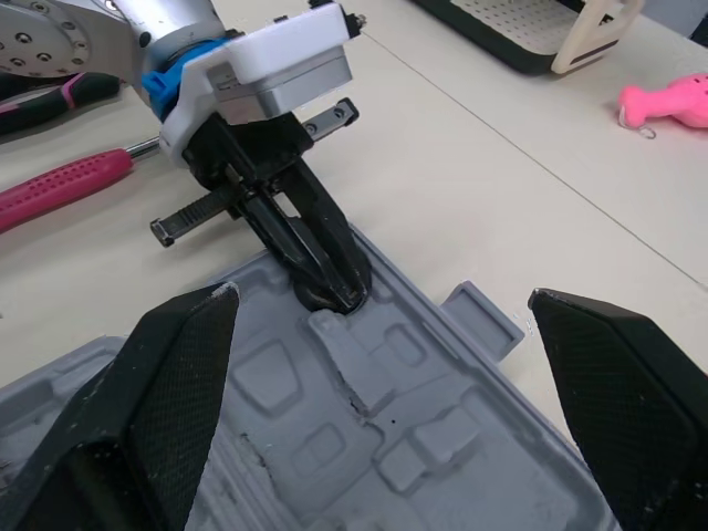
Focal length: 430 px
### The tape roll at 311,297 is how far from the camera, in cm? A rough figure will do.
Approx. 22 cm.

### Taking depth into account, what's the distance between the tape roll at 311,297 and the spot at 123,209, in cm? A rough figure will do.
Approx. 13 cm.

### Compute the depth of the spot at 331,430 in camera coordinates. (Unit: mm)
Approx. 194 mm.

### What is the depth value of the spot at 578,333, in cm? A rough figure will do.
Approx. 8 cm.

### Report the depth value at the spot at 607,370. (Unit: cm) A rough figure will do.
Approx. 7 cm.

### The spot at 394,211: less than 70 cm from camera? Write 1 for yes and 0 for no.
1

